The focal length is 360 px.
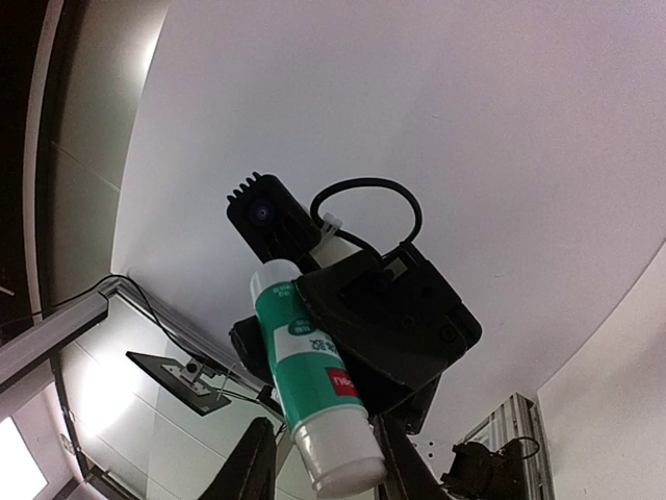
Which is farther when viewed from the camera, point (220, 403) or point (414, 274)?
point (220, 403)

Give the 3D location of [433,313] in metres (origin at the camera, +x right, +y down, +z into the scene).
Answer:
(0.051, 0.029, 0.162)

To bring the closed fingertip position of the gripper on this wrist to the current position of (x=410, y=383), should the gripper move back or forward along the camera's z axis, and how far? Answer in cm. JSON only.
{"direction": "forward", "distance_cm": 4.1}

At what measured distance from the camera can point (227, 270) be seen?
68.6 cm

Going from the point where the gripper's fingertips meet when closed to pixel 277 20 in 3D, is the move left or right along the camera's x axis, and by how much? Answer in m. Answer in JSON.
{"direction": "left", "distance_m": 0.076}

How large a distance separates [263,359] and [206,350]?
0.747m

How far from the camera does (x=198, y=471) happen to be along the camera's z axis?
5.827ft

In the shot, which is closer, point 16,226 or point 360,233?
point 360,233

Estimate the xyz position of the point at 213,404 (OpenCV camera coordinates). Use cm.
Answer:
(-25.3, 34.8, 73.3)

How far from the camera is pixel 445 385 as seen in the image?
2.112ft

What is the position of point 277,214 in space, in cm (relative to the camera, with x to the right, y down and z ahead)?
(-2.7, -2.0, 19.9)

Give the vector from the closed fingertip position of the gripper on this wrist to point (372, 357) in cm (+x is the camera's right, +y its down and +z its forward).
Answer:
(1.6, -1.7, 2.1)

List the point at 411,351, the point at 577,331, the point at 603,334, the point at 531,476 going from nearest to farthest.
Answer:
the point at 411,351 → the point at 531,476 → the point at 603,334 → the point at 577,331

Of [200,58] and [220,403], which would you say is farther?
[220,403]

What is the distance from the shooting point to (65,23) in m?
0.986

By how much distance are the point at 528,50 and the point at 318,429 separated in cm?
54.1

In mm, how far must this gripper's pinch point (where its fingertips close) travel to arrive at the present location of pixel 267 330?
34

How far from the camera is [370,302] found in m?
0.153

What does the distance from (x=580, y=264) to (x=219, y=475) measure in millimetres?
604

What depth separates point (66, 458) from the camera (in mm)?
2558

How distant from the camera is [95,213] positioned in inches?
51.80

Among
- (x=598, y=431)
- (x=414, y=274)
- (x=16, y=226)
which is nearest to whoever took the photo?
(x=414, y=274)

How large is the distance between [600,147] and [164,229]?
2.653ft

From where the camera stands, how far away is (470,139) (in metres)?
0.473

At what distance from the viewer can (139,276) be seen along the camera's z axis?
779 mm

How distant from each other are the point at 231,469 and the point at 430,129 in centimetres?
50.6

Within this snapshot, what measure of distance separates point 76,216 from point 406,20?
1.573 meters
